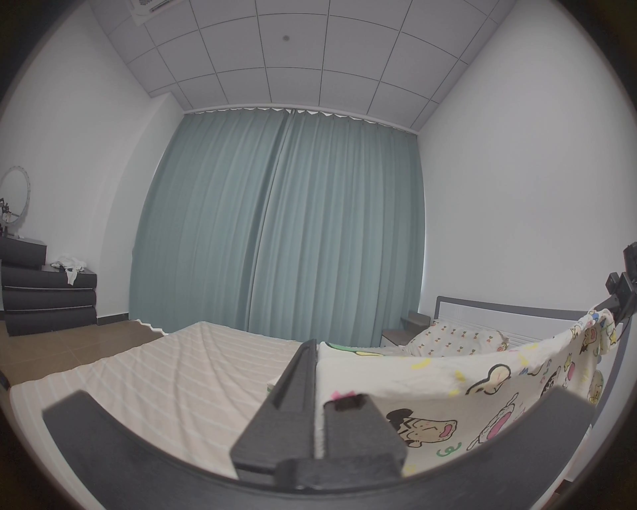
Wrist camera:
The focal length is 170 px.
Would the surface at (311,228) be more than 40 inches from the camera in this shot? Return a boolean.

true

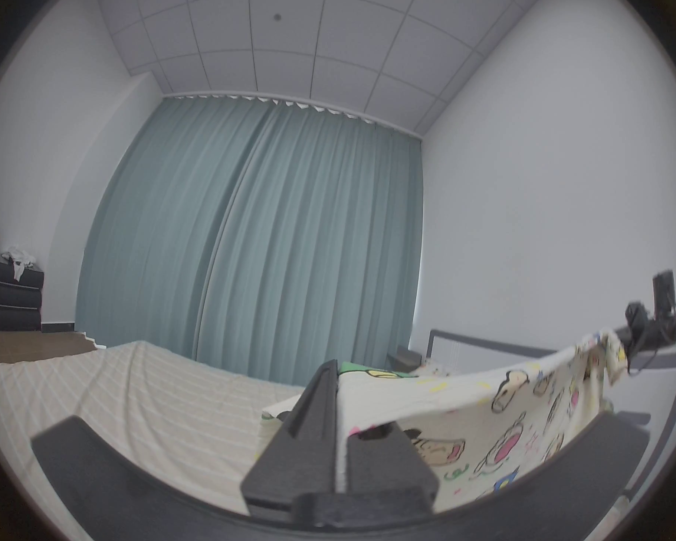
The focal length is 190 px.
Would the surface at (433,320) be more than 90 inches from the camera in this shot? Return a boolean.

false

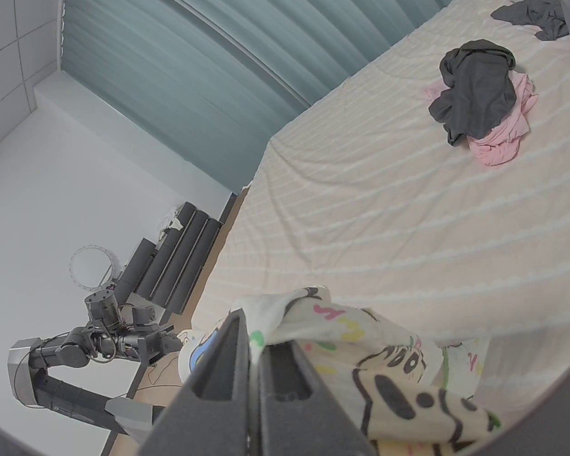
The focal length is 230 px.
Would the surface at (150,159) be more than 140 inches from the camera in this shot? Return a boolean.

false

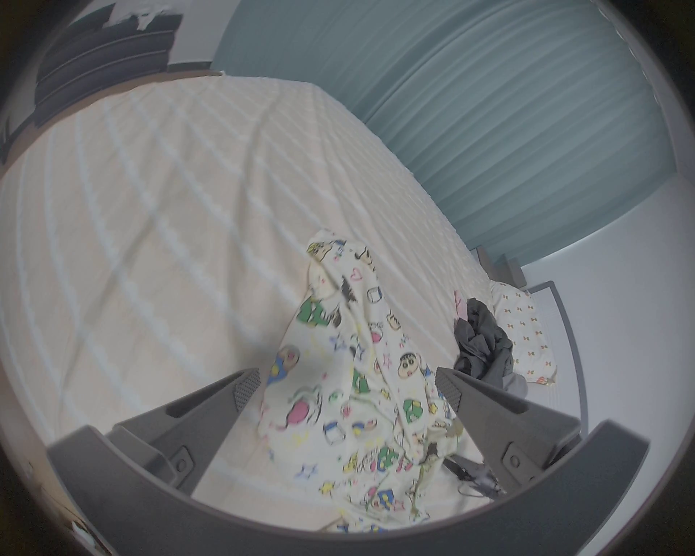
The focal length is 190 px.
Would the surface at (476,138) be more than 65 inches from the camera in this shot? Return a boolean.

false

